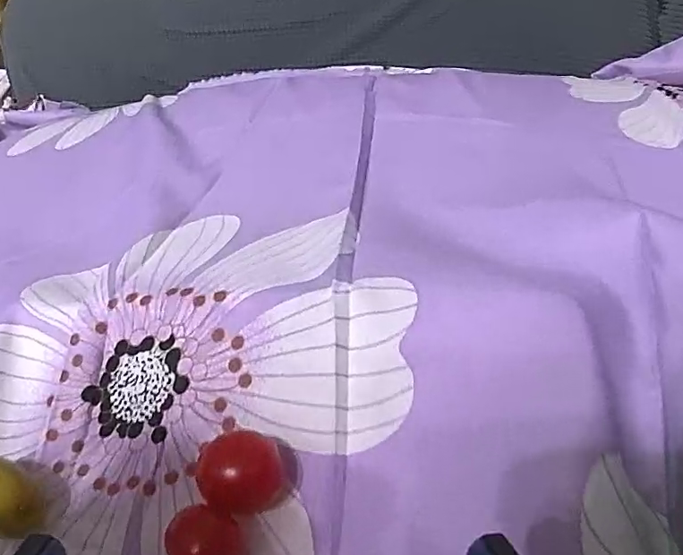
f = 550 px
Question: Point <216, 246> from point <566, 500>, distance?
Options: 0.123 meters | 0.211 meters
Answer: 0.211 meters

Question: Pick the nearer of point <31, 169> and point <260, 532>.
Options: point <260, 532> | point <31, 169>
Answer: point <260, 532>

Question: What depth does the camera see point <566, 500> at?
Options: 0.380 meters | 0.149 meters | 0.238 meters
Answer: 0.149 meters

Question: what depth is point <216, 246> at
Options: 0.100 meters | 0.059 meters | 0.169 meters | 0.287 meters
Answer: 0.287 meters

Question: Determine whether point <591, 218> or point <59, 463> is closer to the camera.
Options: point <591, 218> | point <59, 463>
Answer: point <59, 463>

